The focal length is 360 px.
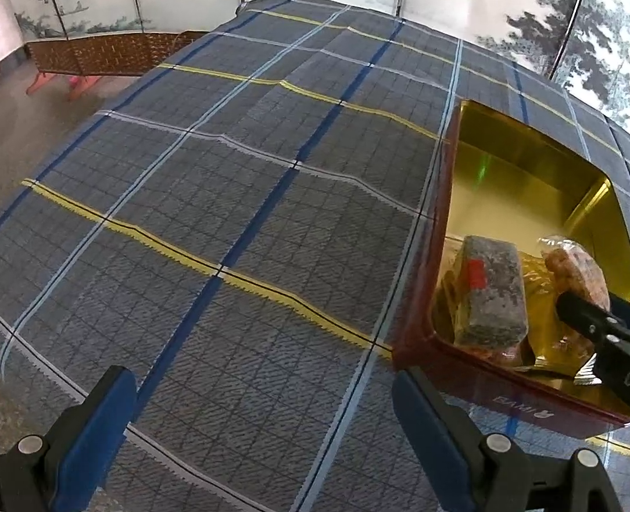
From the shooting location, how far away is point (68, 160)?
0.261 m

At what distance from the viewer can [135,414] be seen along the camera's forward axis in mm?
159

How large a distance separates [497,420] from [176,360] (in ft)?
0.633

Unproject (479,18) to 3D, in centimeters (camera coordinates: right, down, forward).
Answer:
(50.1, -67.9, 79.0)

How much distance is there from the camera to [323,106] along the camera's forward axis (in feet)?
1.070

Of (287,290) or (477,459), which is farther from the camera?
(287,290)

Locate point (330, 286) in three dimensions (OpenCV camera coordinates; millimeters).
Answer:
(10, 18, 216)

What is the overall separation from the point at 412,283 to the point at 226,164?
0.165 m

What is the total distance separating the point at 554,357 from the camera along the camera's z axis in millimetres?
186

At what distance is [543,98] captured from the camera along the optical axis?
43.1cm

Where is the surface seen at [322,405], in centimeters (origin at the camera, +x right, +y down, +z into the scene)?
(0.5, 7.7, 17.6)

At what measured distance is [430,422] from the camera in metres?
0.083

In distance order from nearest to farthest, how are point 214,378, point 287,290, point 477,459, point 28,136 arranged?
point 477,459
point 214,378
point 287,290
point 28,136

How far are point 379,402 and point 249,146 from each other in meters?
0.216

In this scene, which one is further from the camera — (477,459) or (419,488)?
(419,488)

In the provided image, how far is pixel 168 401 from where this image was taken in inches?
6.51

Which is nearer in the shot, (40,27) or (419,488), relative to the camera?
(419,488)

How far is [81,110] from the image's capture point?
1347 mm

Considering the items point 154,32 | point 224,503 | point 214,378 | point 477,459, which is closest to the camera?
point 477,459

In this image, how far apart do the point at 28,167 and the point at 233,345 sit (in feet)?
5.114

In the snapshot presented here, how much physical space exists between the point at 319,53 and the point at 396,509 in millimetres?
456

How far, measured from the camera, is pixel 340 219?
9.67 inches

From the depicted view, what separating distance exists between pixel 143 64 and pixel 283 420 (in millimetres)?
1635
